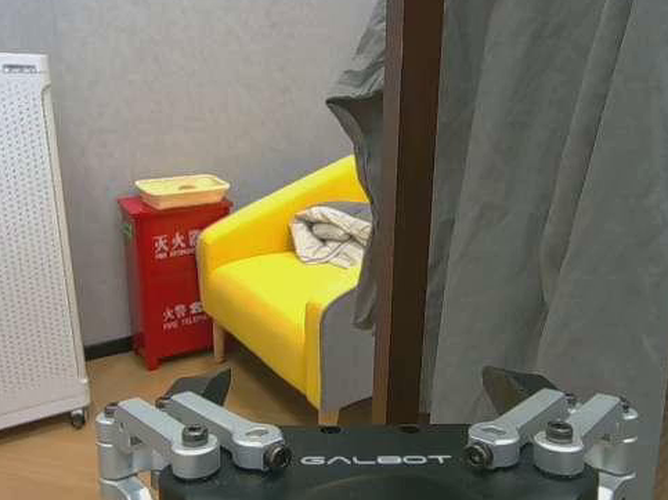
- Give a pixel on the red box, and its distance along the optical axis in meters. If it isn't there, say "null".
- column 170, row 274, 1.8 m
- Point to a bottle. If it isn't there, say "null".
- null
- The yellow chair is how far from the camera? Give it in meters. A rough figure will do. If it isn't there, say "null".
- Approx. 1.6 m.
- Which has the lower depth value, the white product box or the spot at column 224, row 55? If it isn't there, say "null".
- null
